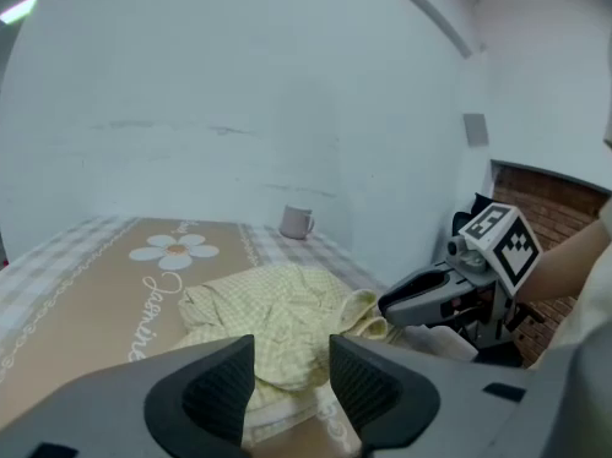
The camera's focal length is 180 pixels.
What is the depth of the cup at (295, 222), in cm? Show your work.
Real size ≈ 9.5 cm
Edges: (282, 220), (313, 226)
Apparent size = √((313 - 282)² + (226 - 220)²) = 32 px
Distance from the camera = focal length × real size / apparent size = 180 × 9.5 / 32 = 53.4 cm
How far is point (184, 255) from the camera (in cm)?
33.1
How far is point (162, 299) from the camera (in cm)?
21.0
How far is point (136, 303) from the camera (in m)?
0.190
